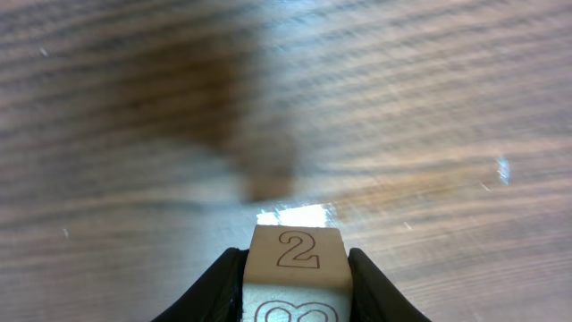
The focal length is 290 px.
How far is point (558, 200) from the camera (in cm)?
16.7
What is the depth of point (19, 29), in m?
0.092
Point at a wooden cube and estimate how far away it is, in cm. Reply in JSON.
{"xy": [297, 286], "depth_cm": 7.6}
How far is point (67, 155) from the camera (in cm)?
10.9
